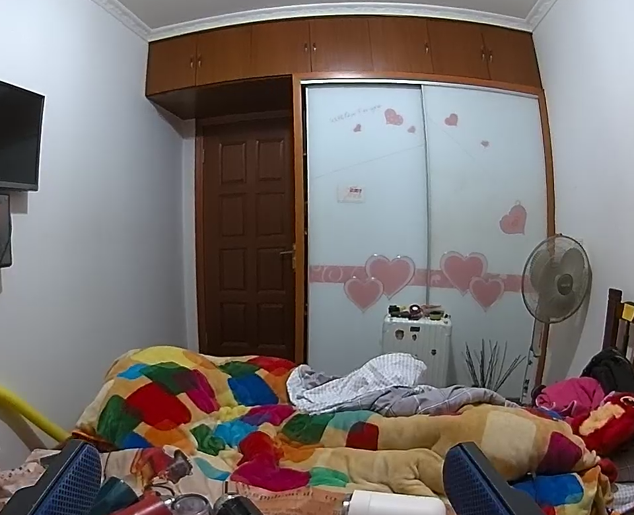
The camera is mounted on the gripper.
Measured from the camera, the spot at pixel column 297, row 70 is 236 cm away.
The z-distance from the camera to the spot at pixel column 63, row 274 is 169 cm.
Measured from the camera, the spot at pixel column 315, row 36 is 234 cm away.
